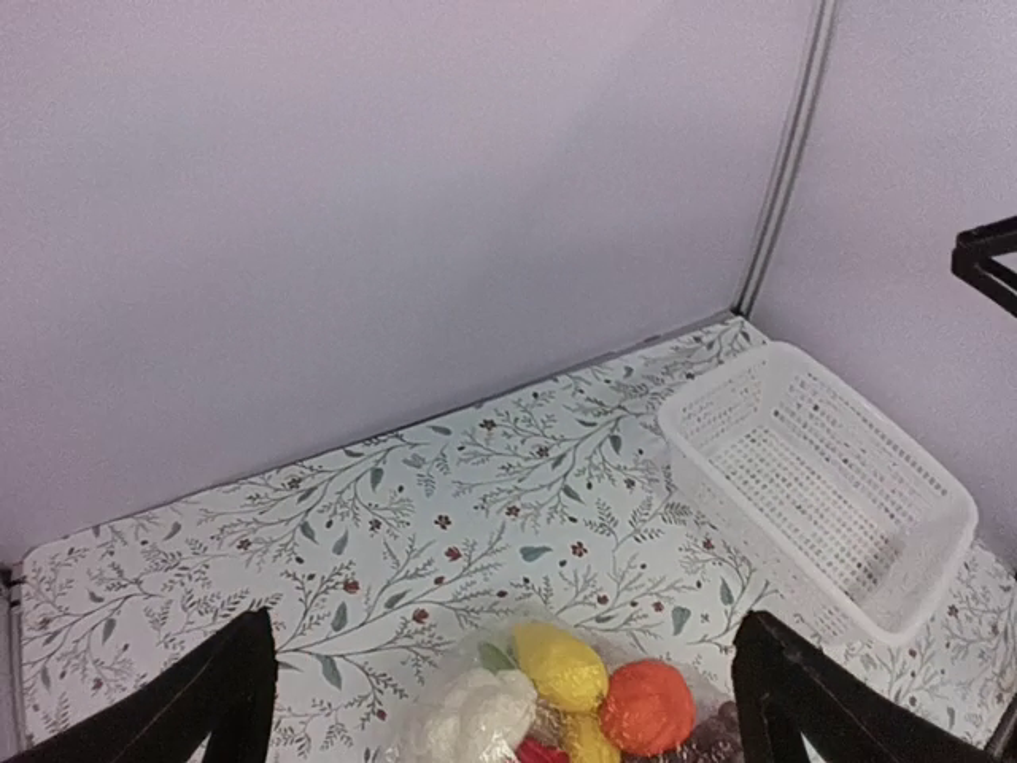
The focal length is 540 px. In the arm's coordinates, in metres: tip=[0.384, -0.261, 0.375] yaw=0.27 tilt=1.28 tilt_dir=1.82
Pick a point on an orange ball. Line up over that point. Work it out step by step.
Orange ball: pixel (647, 711)
Spot straight below the gripper: below the picture
Gap right in the picture ≈ 0.122 m
Gap up in the picture ≈ 0.048 m
Picture right, in the arm's axes = (cos(yaw), sin(yaw)) = (cos(0.27), sin(0.27)) = (0.964, 0.267)
Picture up, in the arm's axes = (-sin(yaw), cos(yaw)) = (-0.267, 0.964)
Move = gap right * picture right + gap up * picture up = 0.122 * (0.964, 0.267) + 0.048 * (-0.267, 0.964) = (0.105, 0.079) m
Goal = tip + move = (0.384, -0.261) + (0.105, 0.079) = (0.489, -0.182) m
Length of the move = sqrt(0.105^2 + 0.079^2) = 0.131 m
Lined up before moving (within 0.02 m)? 0.131 >= 0.02, so no
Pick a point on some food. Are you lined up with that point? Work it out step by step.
Food: pixel (566, 671)
Spot straight below the gripper: below the picture
Gap right in the picture ≈ 0.063 m
Gap up in the picture ≈ 0.081 m
Picture right, in the arm's axes = (cos(yaw), sin(yaw)) = (cos(0.27), sin(0.27)) = (0.964, 0.267)
Picture up, in the arm's axes = (-sin(yaw), cos(yaw)) = (-0.267, 0.964)
Move = gap right * picture right + gap up * picture up = 0.063 * (0.964, 0.267) + 0.081 * (-0.267, 0.964) = (0.039, 0.095) m
Goal = tip + move = (0.384, -0.261) + (0.039, 0.095) = (0.423, -0.166) m
Length of the move = sqrt(0.039^2 + 0.095^2) = 0.103 m
Lined up (within 0.02 m)? 0.103 >= 0.02, so no
